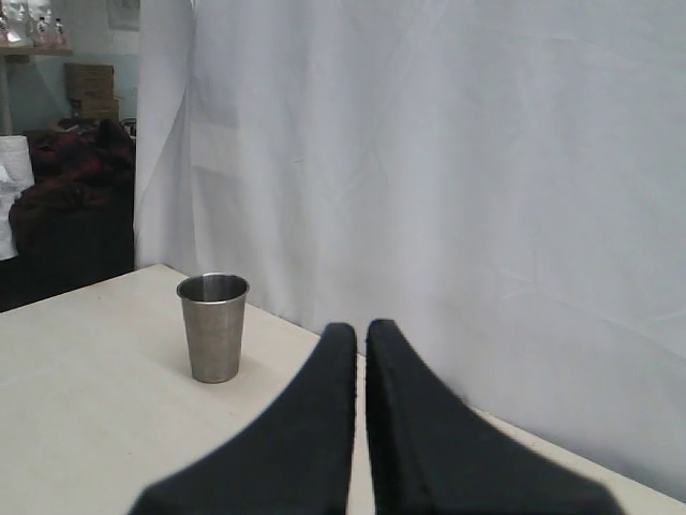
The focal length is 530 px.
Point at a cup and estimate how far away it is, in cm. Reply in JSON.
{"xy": [212, 297], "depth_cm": 70.5}
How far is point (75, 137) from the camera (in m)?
1.07
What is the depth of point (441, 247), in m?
0.66
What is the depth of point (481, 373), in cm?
67.0
